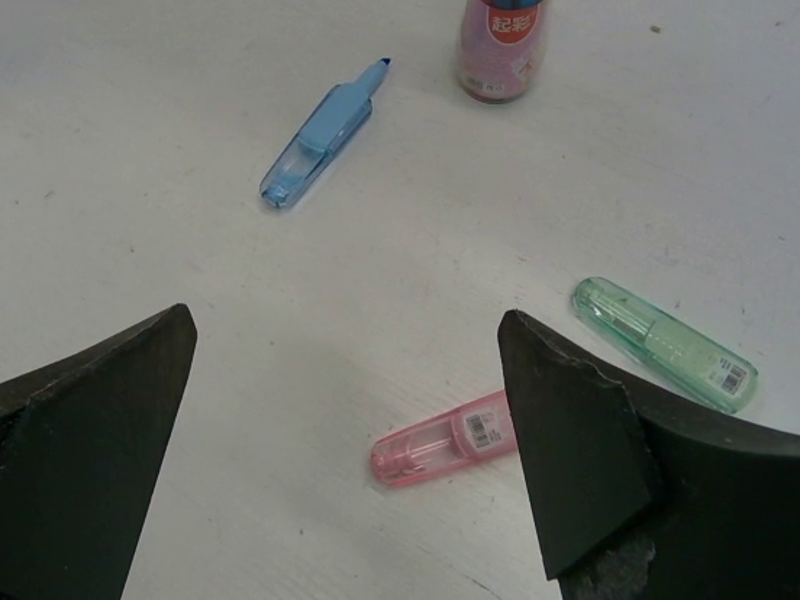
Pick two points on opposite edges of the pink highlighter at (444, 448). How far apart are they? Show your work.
Physical size: about 2.4 cm
Edges: (434, 418), (452, 472)
Size in pixels = sqrt((452 - 434)^2 + (472 - 418)^2) = 57 px
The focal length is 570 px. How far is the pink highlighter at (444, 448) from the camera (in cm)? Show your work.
Depth = focal length * physical size / size in pixels = 570 * 2.4 / 57 = 24.0 cm
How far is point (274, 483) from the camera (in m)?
0.25
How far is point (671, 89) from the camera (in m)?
0.33
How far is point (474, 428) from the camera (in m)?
0.24
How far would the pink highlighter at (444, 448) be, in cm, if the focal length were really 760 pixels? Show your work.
Depth = focal length * physical size / size in pixels = 760 * 2.4 / 57 = 32.0 cm
